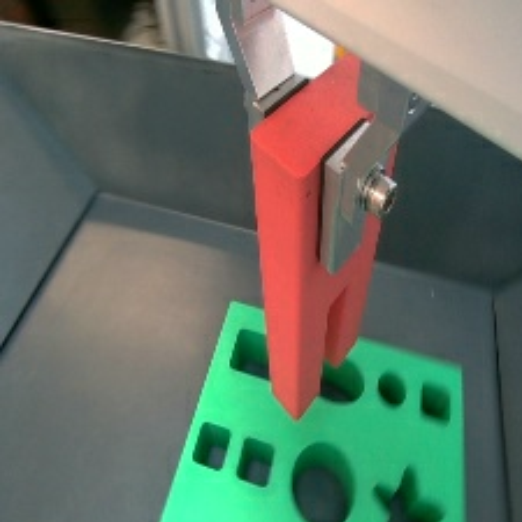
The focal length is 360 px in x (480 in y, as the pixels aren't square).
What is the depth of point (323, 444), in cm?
30.9
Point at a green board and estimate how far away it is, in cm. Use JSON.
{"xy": [363, 493], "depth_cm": 28.9}
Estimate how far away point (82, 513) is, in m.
0.324
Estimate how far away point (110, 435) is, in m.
0.356
